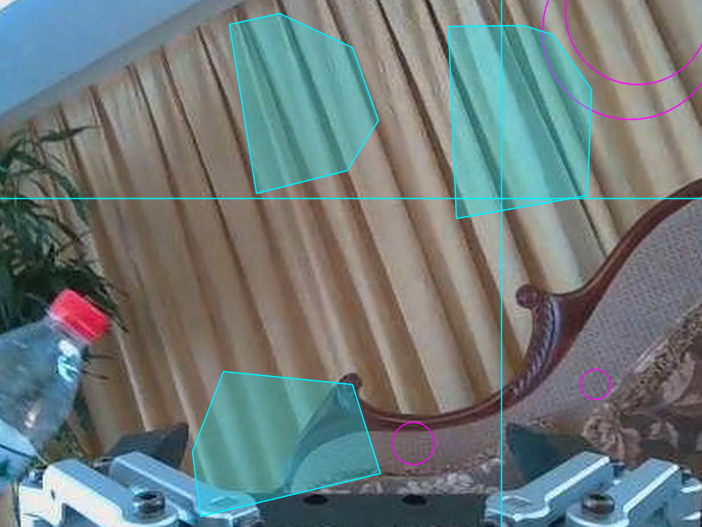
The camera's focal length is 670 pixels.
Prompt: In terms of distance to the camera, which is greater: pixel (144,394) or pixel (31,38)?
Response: That's pixel (144,394).

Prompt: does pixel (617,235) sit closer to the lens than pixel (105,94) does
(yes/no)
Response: Yes

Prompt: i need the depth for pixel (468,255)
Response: It's roughly 2.33 meters from the lens.

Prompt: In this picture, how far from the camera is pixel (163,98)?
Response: The depth is 2.66 meters.

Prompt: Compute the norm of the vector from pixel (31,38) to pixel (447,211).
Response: ~1.51 meters

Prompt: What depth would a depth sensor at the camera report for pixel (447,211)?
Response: It's roughly 2.35 meters from the lens.

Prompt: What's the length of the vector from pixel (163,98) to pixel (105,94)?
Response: My estimate is 0.28 meters.

